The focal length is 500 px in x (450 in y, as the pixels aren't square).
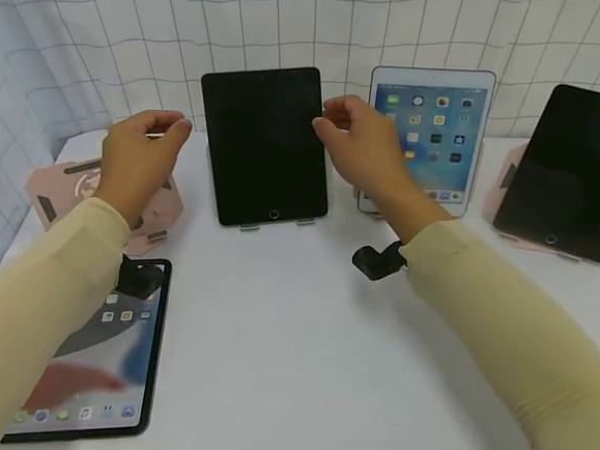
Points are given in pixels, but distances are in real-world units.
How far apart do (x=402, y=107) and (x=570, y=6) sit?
0.259m

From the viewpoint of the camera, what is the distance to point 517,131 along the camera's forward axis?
0.721 meters

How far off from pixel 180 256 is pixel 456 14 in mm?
460

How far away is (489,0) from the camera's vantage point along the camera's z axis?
556 mm

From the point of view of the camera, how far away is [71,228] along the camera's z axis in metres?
0.390

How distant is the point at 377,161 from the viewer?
0.461 m

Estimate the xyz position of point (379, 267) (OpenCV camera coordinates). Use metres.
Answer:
(0.077, 0.045, 0.488)

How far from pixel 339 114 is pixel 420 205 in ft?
0.493

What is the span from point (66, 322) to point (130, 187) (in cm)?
12.9

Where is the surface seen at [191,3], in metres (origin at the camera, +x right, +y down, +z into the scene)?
(-0.128, -0.287, 0.551)

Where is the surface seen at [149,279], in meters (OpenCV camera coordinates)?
(-0.136, 0.053, 0.460)

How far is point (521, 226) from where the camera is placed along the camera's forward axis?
827mm

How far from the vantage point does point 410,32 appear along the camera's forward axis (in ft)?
1.917

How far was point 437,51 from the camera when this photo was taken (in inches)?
24.10

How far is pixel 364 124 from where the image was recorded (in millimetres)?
471

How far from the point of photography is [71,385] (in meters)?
0.487
